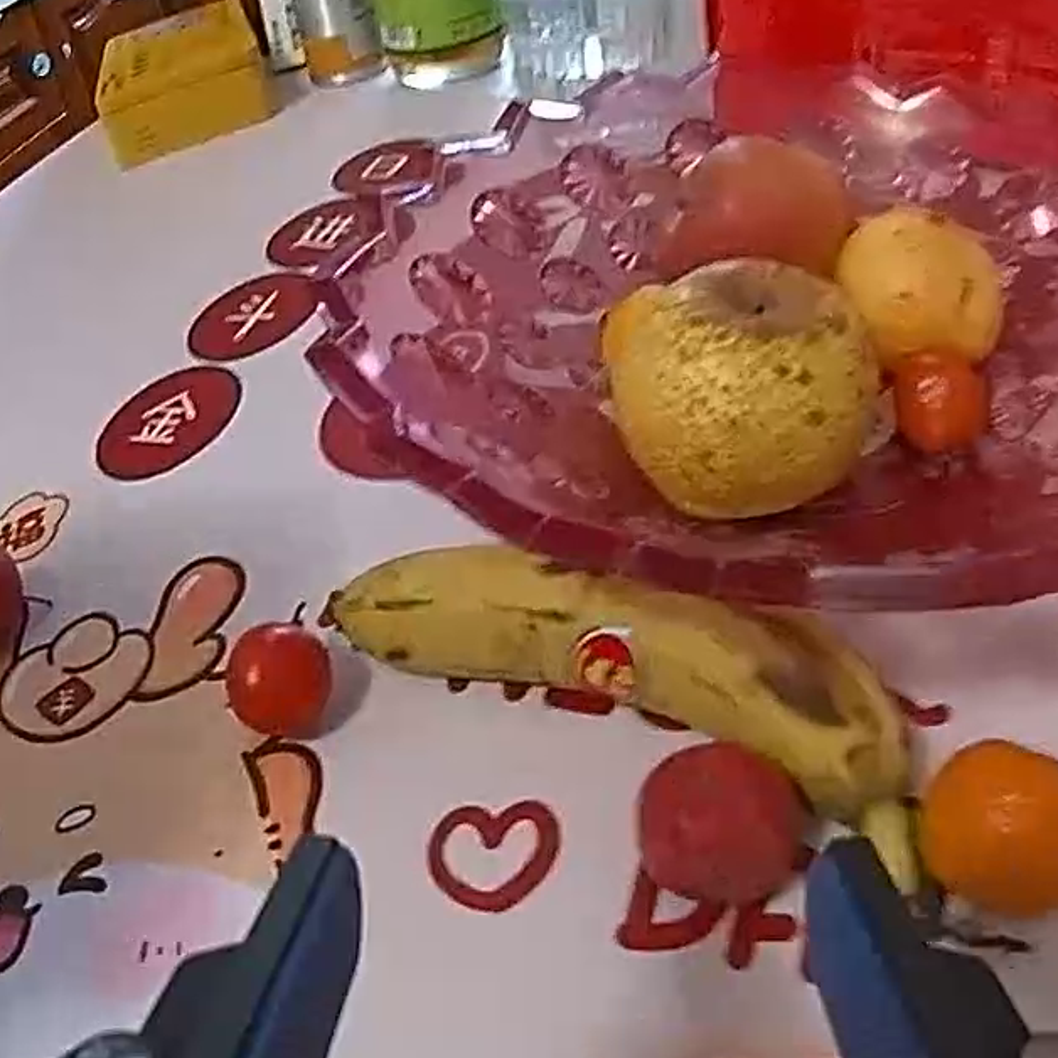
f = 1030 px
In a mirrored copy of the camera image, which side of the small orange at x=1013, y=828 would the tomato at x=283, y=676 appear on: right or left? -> right
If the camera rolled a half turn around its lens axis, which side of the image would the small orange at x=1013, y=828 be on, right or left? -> left
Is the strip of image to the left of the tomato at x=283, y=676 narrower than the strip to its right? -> yes
